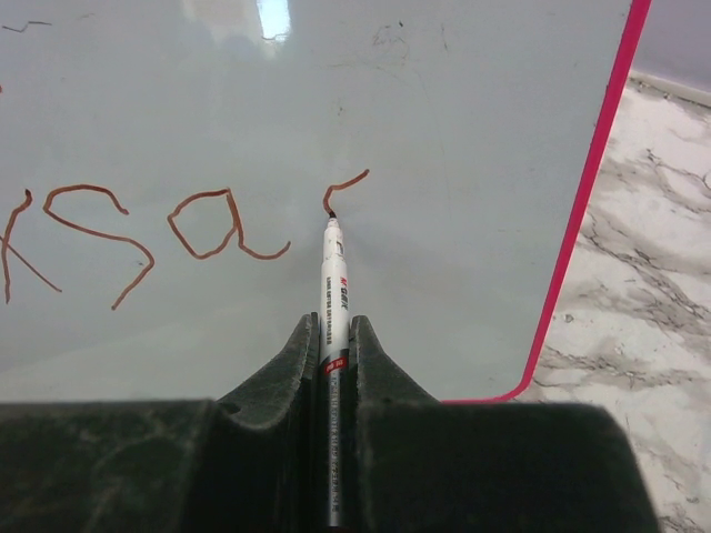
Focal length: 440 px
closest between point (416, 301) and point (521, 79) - Point (521, 79).
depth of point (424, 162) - 18.0 centimetres.
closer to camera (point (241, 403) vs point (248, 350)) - Point (241, 403).
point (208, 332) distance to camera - 24.2 centimetres.
